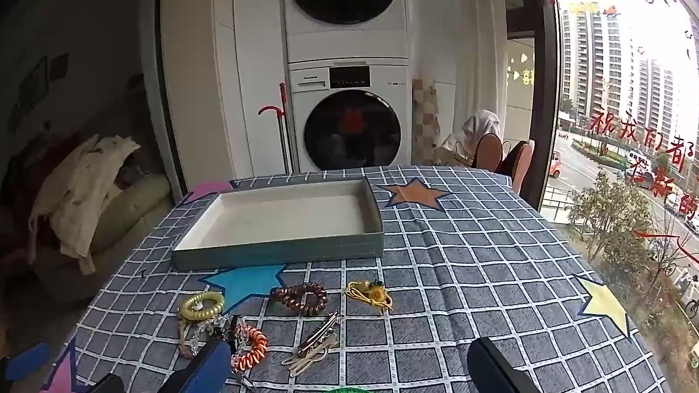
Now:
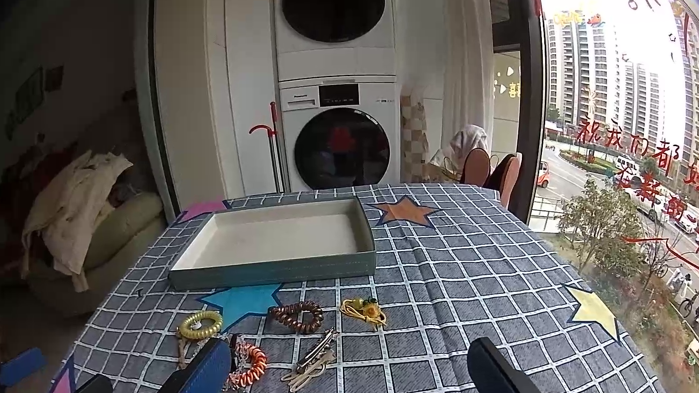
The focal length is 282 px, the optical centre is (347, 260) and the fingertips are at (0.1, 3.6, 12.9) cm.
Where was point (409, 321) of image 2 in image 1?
[416, 306]
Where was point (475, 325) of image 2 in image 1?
[484, 313]
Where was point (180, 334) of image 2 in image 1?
[181, 315]
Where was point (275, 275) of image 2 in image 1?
[279, 255]
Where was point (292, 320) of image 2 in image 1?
[295, 302]
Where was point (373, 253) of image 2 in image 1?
[381, 235]
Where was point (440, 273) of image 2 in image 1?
[449, 257]
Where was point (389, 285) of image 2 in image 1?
[396, 267]
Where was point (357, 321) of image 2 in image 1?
[362, 304]
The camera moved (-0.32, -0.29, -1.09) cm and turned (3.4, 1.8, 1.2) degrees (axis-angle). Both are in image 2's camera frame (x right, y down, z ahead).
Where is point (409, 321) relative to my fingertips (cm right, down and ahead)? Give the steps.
Same point in image 1: (416, 306)
Lens distortion: small
Corrected for the turn = (416, 306) rotated by (-3.4, -1.8, -1.2) degrees = (409, 322)
Shift in y = 322 - 321 = 1 px, too small to triangulate
Depth ~ 29.5 cm
Right of the camera ~ 6.7 cm
Down from the camera ~ 6.6 cm
Offset = (right, down, depth) - fingertips = (6.7, 6.6, 29.5) - (0.1, 3.6, 12.9) = (6.6, 3.0, 16.6) cm
Is that point where the fingertips would close? no
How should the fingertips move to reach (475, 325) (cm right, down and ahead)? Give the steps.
Same point in image 1: (484, 313)
Lens distortion: too large to triangulate
Depth ~ 28.0 cm
Right of the camera ~ 14.1 cm
Down from the camera ~ 7.1 cm
Offset = (right, down, depth) - fingertips = (14.1, 7.1, 28.0) - (0.1, 3.6, 12.9) = (14.0, 3.5, 15.1) cm
Is that point where the fingertips would close? no
